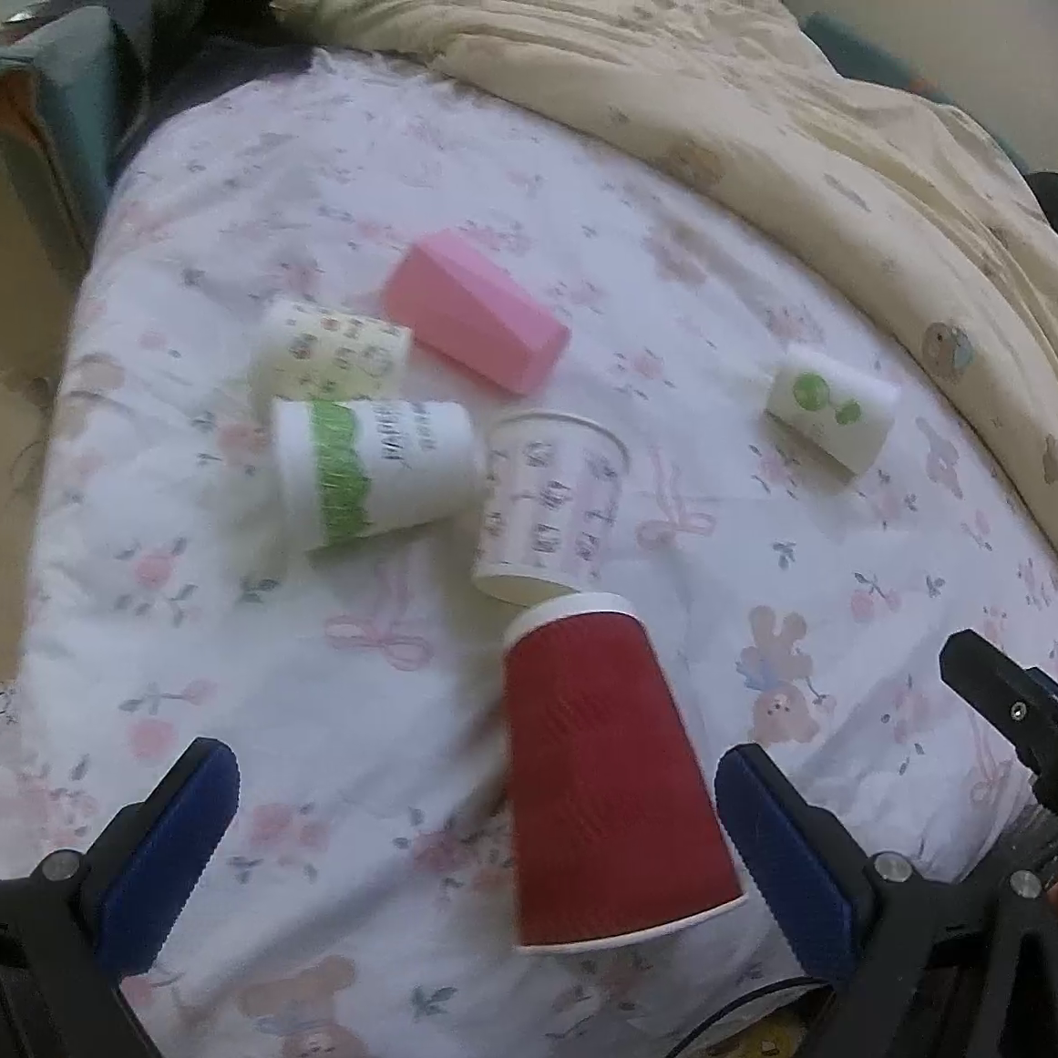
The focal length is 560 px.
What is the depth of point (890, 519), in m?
0.304
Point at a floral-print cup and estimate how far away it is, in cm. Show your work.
Position in the image: (555, 467)
Edge pixels: (486, 502), (613, 517)
Size in the image = √((613 − 486)² + (517 − 502)²) = 128 px
True size ≈ 5.4 cm
Depth = focal length × true size / size in the image = 560 × 5.4 / 128 = 23.6 cm
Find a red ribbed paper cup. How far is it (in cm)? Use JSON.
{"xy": [621, 853], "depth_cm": 15.5}
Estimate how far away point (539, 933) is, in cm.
15.7
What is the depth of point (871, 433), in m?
0.270
